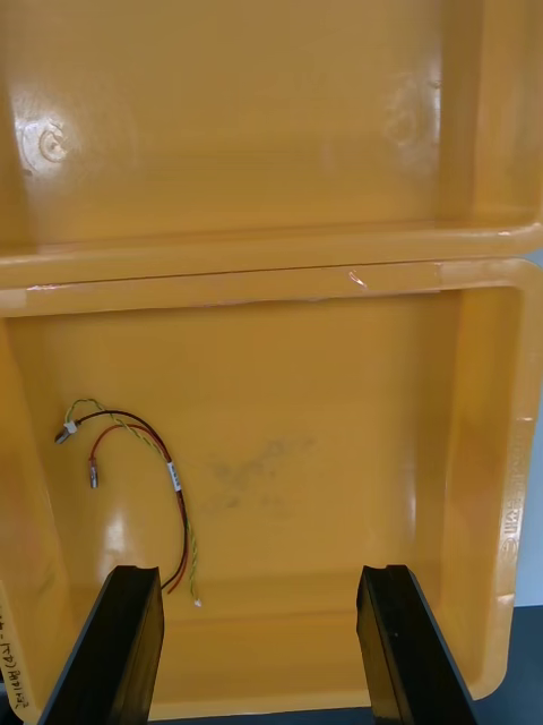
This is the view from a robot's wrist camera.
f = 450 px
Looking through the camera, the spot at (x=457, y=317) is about 30.1 cm away.
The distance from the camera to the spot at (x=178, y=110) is 26.1 cm.
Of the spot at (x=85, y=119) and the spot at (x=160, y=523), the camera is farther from the spot at (x=160, y=523).
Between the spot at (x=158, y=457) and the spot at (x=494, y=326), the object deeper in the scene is the spot at (x=158, y=457).
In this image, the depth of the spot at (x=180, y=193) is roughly 27.4 cm.
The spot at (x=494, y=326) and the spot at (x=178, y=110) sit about 22.6 cm from each other.
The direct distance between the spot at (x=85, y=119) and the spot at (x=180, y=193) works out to 6.8 cm.
